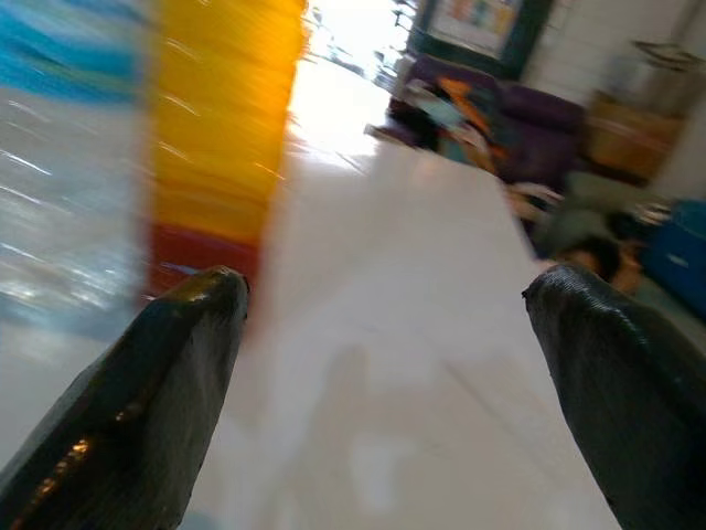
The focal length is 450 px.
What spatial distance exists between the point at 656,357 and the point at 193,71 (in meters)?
0.16

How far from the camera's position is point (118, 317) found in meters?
0.21

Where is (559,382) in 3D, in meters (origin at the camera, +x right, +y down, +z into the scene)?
(0.041, 0.024, 0.088)

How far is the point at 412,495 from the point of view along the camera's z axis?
17.7 centimetres

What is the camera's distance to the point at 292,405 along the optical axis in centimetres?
19.9

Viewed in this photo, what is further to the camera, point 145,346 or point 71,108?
point 71,108

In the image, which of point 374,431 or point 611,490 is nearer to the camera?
point 611,490

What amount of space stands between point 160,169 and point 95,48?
46 mm

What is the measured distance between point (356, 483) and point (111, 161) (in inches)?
6.40

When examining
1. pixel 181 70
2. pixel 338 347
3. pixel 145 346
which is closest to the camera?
pixel 145 346

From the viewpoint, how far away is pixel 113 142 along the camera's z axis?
177 millimetres

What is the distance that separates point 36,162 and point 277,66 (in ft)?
0.35

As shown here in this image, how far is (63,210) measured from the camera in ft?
0.62

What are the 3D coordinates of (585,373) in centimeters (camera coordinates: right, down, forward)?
(4.1, 2.0, 7.9)

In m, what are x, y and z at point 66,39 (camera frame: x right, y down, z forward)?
(-0.099, -0.077, 0.154)

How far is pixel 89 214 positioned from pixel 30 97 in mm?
49

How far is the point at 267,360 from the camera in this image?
0.719ft

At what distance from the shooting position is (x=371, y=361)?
0.790 ft

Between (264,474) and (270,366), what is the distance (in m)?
0.06

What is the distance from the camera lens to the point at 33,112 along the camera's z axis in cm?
16.7

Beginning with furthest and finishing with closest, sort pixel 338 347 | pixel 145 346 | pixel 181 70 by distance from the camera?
pixel 338 347 → pixel 181 70 → pixel 145 346

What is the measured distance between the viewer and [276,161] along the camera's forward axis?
0.576ft
